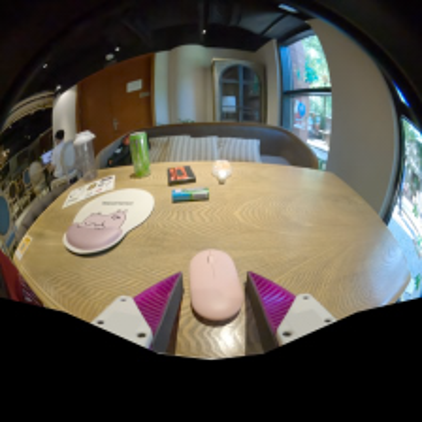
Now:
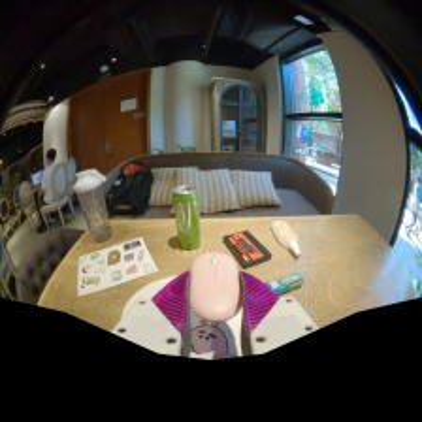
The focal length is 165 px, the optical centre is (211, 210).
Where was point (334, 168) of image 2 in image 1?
[327, 141]
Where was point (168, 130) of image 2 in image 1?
[172, 107]
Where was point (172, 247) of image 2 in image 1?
[130, 177]
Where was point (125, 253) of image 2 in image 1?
[99, 183]
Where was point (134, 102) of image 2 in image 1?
[140, 83]
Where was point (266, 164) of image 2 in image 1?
[255, 133]
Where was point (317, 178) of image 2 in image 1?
[303, 145]
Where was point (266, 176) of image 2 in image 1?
[253, 143]
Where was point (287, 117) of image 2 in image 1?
[285, 94]
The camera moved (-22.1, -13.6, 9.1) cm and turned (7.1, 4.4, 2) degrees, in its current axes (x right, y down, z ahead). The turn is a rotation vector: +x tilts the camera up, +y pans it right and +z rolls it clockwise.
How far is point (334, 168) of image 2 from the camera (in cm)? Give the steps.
Match in image 1: (327, 141)
Lens distortion: too large to triangulate
Depth ~ 129.6 cm
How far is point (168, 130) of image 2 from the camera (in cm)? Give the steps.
Match in image 1: (172, 107)
Lens distortion: too large to triangulate
Depth ~ 250.4 cm
